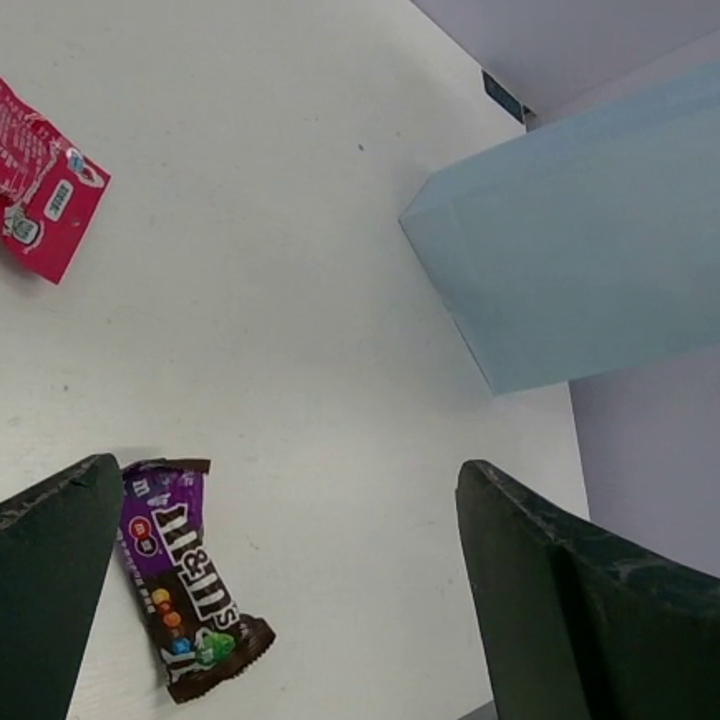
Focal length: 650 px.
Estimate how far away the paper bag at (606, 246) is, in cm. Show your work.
Real size: about 21.7 cm
Edge pixels: (567, 119), (643, 365)
Apparent size = sqrt((643 - 567)^2 + (365 - 119)^2) = 257 px
Depth = focal length * real size / apparent size = 650 * 21.7 / 257 = 54.9 cm
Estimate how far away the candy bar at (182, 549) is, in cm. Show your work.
Real size: about 11.9 cm
Edge pixels: (152, 462), (227, 678)
Apparent size = sqrt((227 - 152)^2 + (678 - 462)^2) = 229 px
Depth = focal length * real size / apparent size = 650 * 11.9 / 229 = 33.8 cm
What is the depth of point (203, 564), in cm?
32.7
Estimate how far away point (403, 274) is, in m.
0.578
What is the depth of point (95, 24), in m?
0.378
